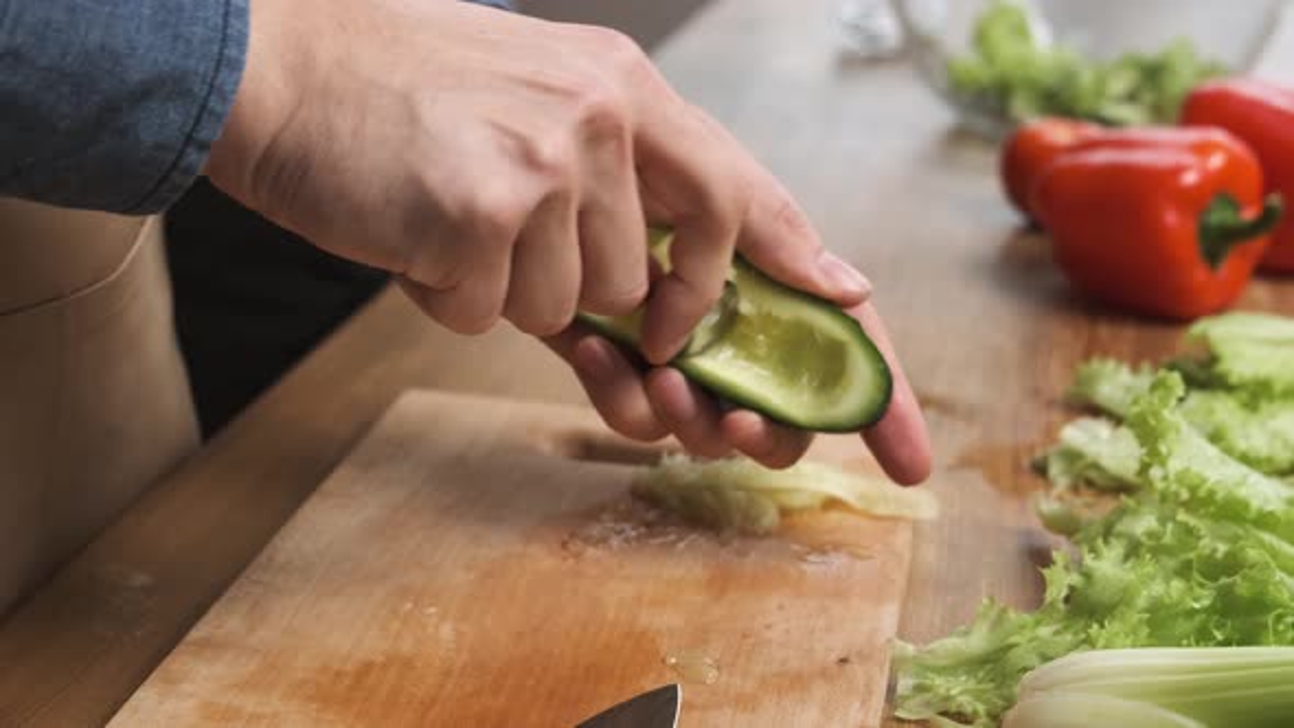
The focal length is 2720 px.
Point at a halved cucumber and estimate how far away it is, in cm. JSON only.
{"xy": [777, 356], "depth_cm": 79.9}
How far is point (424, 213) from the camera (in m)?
0.667
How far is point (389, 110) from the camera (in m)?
0.661
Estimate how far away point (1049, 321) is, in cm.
99.8
